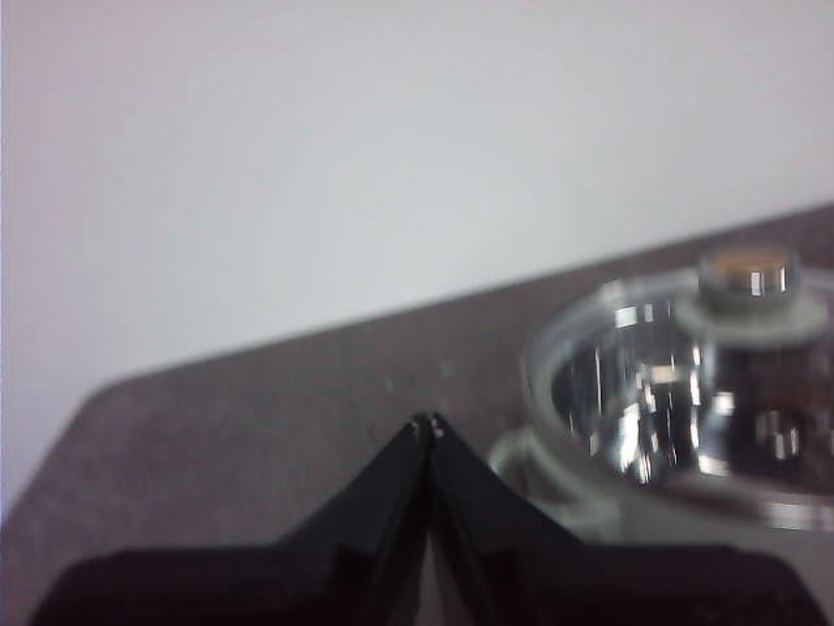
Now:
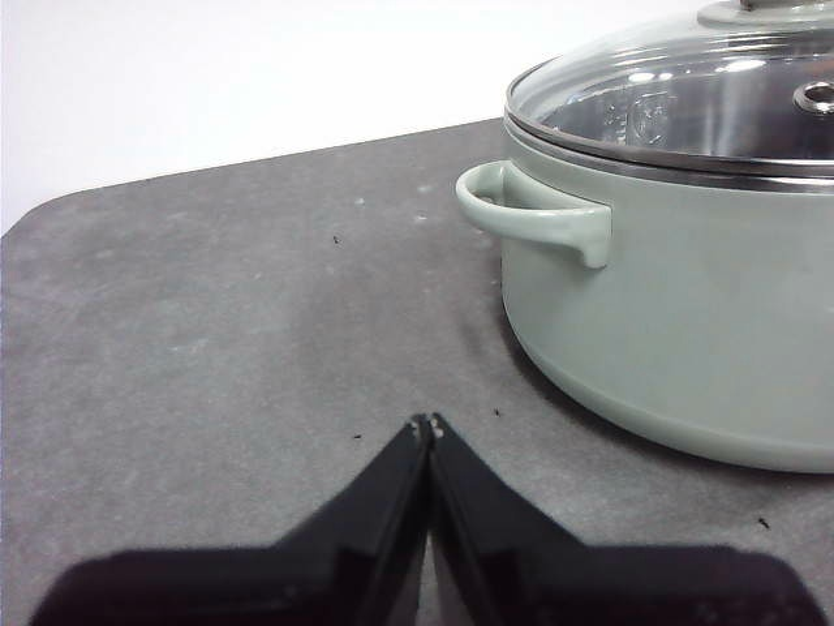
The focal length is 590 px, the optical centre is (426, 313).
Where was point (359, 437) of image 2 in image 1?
out of view
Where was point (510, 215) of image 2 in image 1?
hidden
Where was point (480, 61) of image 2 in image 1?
[487, 237]
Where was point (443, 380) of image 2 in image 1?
hidden
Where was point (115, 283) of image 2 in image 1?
[175, 486]
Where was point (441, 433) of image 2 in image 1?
on the gripper
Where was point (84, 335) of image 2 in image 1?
hidden
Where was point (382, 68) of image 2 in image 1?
[401, 249]
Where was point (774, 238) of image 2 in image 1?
hidden
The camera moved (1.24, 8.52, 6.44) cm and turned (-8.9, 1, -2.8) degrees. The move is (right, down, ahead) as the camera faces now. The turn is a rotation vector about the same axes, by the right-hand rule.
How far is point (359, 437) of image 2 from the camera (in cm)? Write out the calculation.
In image 1: out of view, so can't triangulate
Estimated depth ≈ 30.3 cm
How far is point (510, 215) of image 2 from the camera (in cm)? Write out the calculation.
In image 1: hidden, so can't triangulate
Estimated depth ≈ 22.5 cm
